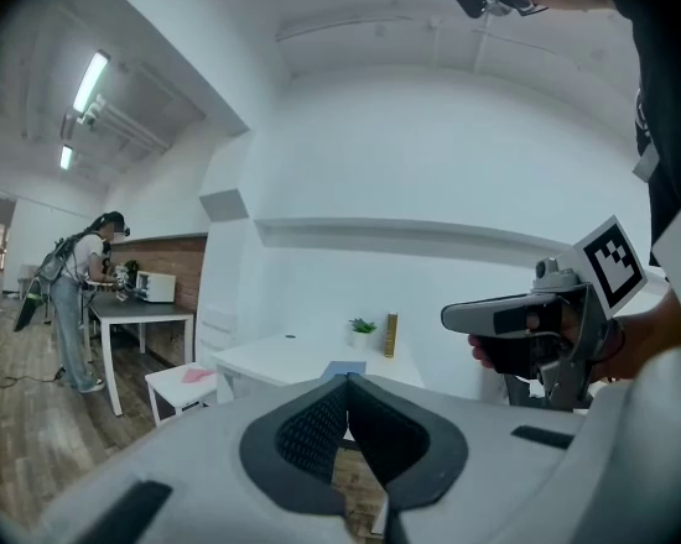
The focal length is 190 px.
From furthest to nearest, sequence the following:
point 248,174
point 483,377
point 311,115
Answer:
point 311,115
point 248,174
point 483,377

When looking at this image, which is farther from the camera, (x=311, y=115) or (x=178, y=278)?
(x=178, y=278)

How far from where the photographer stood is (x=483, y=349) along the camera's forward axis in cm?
15.4

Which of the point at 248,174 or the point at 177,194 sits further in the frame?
the point at 177,194

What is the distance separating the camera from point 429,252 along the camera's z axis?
3.371ft

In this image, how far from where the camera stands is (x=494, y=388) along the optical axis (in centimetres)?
81.7

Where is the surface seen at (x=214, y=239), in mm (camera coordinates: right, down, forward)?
(-884, -240, 1168)

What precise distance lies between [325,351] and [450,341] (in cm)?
70.3

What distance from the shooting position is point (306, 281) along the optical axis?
45.81 inches

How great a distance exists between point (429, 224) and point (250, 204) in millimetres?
1077

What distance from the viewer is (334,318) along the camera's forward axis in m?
1.095

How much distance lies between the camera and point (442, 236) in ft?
3.350

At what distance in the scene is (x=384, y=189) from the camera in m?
0.972

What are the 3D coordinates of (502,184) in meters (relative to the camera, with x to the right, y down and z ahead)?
(0.920, -0.511, 0.827)

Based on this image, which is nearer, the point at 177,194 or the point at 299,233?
the point at 299,233

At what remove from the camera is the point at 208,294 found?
3.658 feet

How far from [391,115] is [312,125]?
0.552 m

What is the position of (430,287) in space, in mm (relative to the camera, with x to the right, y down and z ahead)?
(510, 85, 1001)

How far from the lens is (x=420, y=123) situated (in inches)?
38.72

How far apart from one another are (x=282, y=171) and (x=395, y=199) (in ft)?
2.482

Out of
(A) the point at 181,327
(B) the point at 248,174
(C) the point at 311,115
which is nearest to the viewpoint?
(B) the point at 248,174

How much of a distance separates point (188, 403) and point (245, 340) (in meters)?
0.518

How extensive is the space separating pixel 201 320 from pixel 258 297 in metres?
0.440
